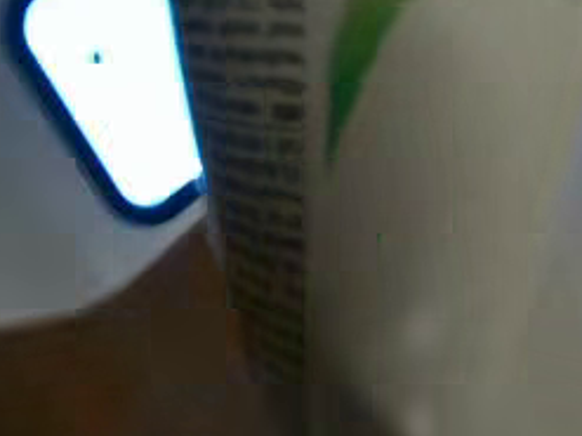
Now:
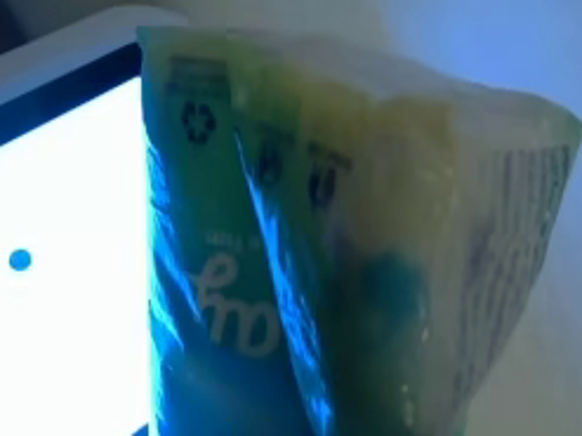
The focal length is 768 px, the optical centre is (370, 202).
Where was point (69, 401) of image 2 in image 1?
[163, 139]
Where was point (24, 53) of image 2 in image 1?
out of view
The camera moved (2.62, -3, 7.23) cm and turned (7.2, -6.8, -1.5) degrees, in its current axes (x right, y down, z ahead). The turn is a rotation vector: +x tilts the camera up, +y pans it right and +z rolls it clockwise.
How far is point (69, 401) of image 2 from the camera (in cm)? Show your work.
Same point in image 1: (163, 139)
Lens distortion: small
Without the rotation = (163, 139) rotated by (-7.2, 6.8, 1.5) degrees = (259, 232)
Shift in x = 259 − 69 = 190 px
Pixels from centre = 259 − 370 = -111 px
Depth = (focal length × move right − pixels from centre × move ahead) / shift = (768 × 2.62 − (-111) × 7.23) / 190 = (2012.16 − (-802.53)) / 190 = 2814.69 / 190 = 14.8 cm
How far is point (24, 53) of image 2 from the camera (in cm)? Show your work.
Same point in image 1: out of view, so can't triangulate
Depth by eye ≈ 14.6 cm
